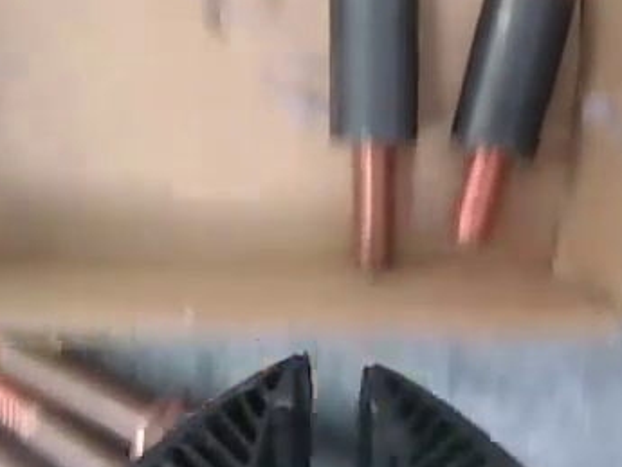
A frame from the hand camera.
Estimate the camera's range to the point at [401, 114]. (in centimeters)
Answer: roughly 16.8 cm
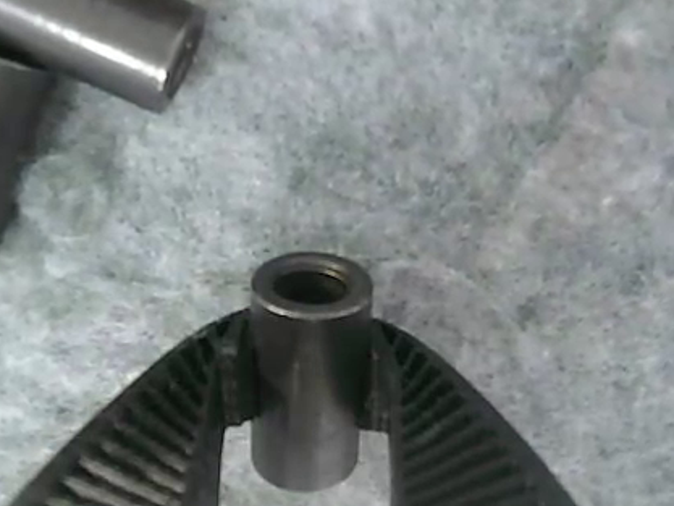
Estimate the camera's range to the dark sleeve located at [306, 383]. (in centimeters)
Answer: roughly 11.3 cm
